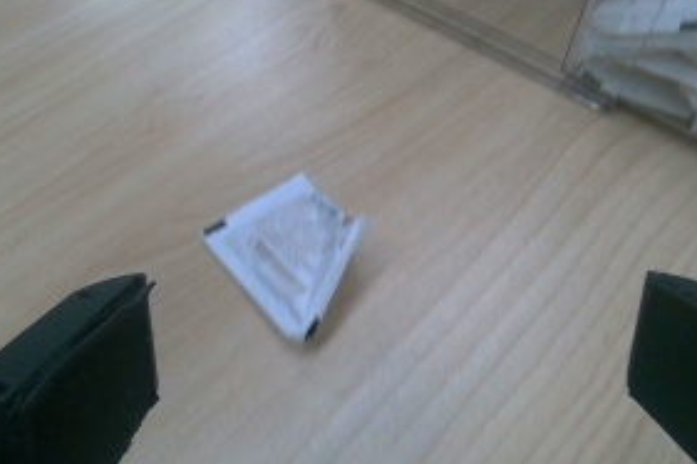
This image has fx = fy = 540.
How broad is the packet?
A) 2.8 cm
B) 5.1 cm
B
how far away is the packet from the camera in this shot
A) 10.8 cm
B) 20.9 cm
B
